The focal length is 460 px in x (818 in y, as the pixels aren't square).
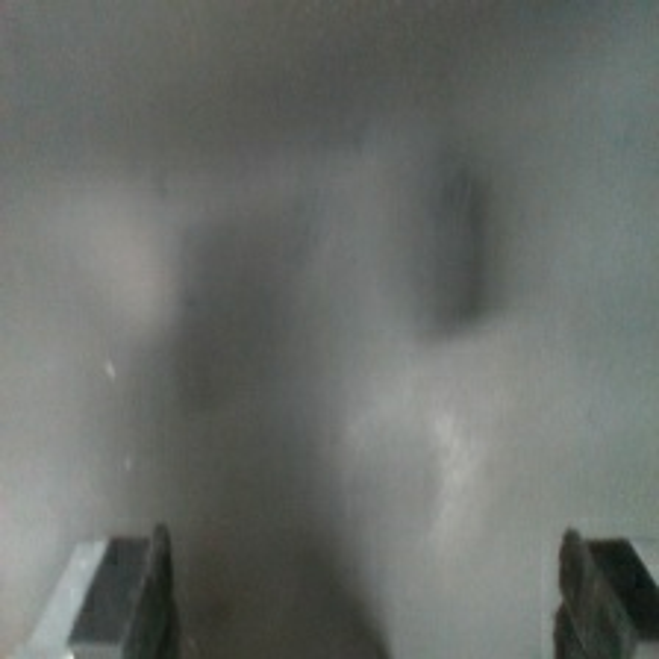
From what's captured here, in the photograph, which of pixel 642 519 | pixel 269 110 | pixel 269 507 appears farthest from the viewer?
pixel 642 519

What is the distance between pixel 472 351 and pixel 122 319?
72mm

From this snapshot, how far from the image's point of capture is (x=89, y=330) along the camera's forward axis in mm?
87

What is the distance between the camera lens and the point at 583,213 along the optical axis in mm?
100

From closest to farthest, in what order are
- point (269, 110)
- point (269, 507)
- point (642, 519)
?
point (269, 110)
point (269, 507)
point (642, 519)

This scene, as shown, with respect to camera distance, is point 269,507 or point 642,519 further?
point 642,519

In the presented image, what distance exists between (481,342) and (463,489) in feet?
0.074

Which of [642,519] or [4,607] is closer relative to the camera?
[4,607]

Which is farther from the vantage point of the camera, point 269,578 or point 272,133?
point 269,578

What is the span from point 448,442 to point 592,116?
49 millimetres

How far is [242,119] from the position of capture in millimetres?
83

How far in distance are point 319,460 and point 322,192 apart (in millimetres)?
35

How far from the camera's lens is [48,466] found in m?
0.092

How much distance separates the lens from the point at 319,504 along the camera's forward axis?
10.6cm

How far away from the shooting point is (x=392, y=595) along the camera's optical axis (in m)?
0.117

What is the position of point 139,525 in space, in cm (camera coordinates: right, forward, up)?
(-4.1, 9.9, -2.4)

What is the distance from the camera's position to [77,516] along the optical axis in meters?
0.096

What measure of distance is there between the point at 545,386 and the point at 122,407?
3.68 inches

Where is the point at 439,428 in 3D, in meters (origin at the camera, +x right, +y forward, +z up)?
(0.024, 0.107, -0.013)

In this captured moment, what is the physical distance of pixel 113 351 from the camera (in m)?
0.089

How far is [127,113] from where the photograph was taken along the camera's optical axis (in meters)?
0.079

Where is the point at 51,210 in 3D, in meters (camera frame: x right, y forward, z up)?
(-0.049, 0.081, 0.011)
